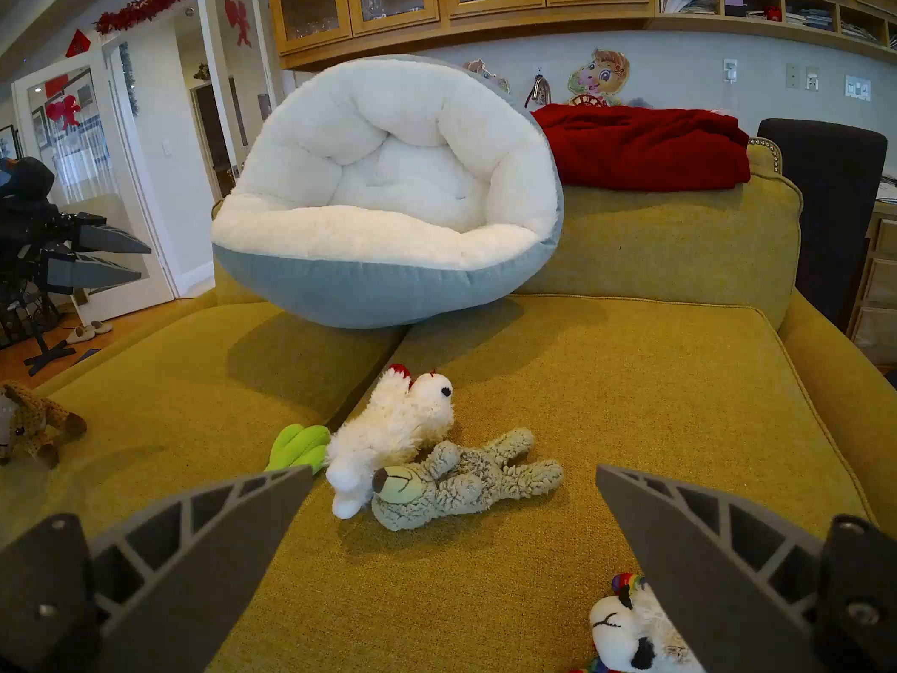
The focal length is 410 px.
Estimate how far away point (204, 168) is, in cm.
340.5
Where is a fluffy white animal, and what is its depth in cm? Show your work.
Pixel: (406, 417)
Opposite edges: (332, 506), (439, 374)
Size in pixels = √((439 - 332)² + (506 - 374)²) = 170 px
Real size ≈ 15.7 cm
Depth = focal length · real size / size in pixels = 410 · 15.7 / 170 = 37.9 cm
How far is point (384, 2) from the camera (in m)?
1.616
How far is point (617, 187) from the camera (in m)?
0.694
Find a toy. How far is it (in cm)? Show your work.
Pixel: (455, 482)
Opposite edges: (456, 445), (472, 512)
Size in pixels = √((472 - 456)² + (512 - 445)²) = 69 px
Real size ≈ 5.2 cm
Depth = focal length · real size / size in pixels = 410 · 5.2 / 69 = 30.9 cm
